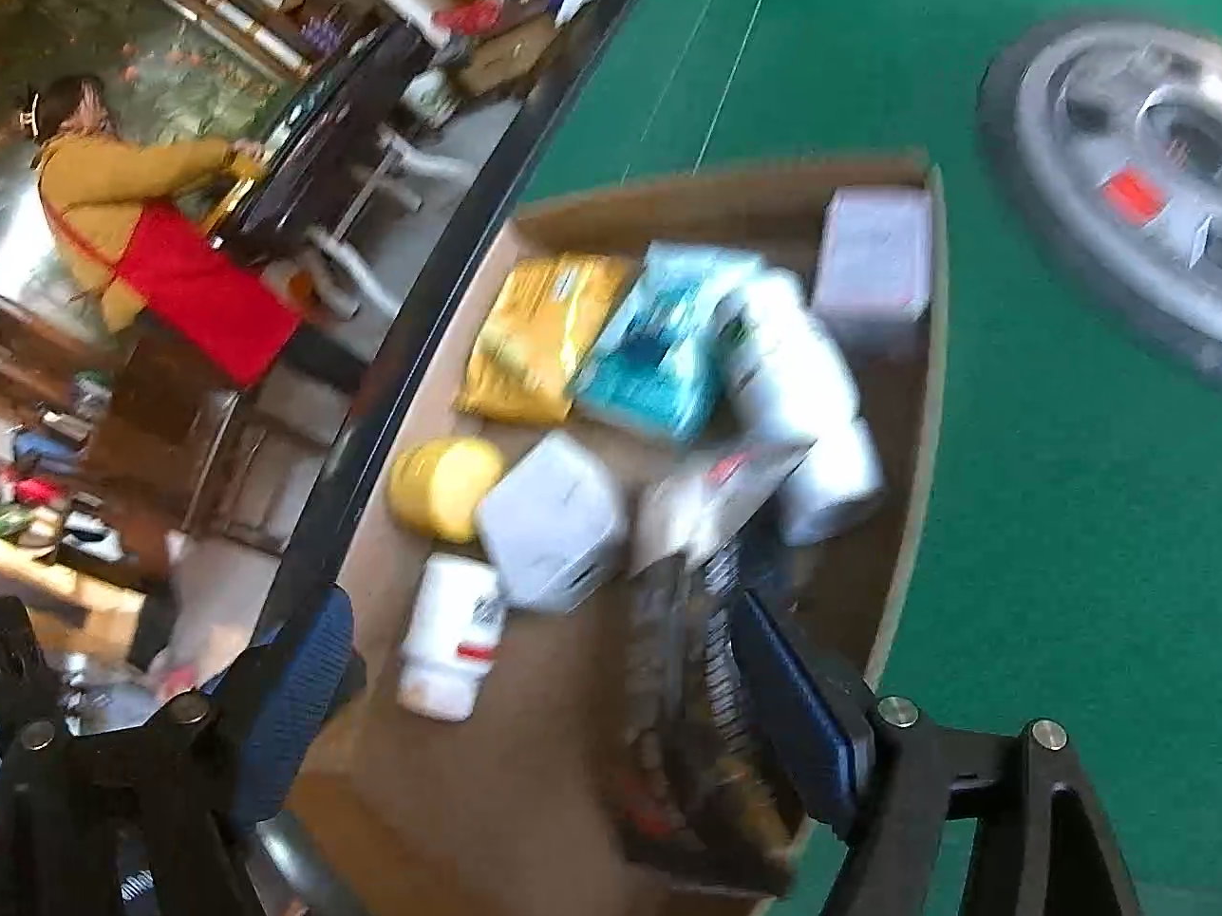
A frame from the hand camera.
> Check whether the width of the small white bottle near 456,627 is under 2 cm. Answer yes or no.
No
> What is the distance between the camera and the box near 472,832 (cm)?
18.0 cm
